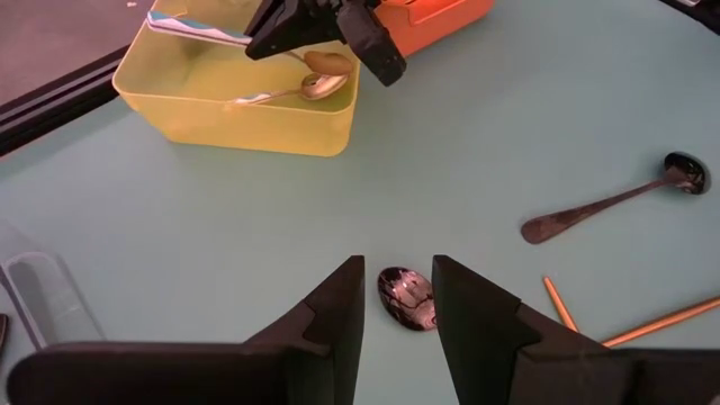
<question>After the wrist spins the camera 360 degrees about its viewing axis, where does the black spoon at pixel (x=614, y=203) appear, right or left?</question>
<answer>right</answer>
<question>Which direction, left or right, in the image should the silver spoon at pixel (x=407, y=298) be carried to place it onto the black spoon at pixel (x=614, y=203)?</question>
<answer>right</answer>
